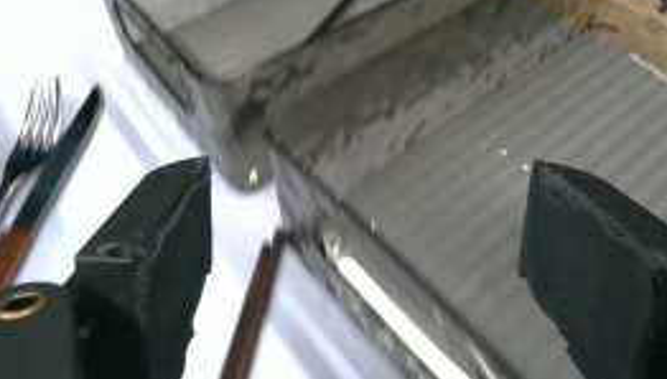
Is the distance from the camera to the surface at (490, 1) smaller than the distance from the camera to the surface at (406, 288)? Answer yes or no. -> No
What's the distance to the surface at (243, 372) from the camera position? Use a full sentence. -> The surface at (243, 372) lies at roughly 0.224m from the camera.
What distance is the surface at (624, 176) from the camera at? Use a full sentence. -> The range from the camera to the surface at (624, 176) is 0.280m.
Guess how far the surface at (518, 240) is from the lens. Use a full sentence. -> The estimated depth of the surface at (518, 240) from the camera is 0.260m.
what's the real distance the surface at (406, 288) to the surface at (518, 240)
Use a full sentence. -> The distance of the surface at (406, 288) from the surface at (518, 240) is about 0.106m.
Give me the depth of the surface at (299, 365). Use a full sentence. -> The camera's distance to the surface at (299, 365) comes out to 0.229m.
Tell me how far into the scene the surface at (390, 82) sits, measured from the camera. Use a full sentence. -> The z-distance from the camera to the surface at (390, 82) is 0.246m.
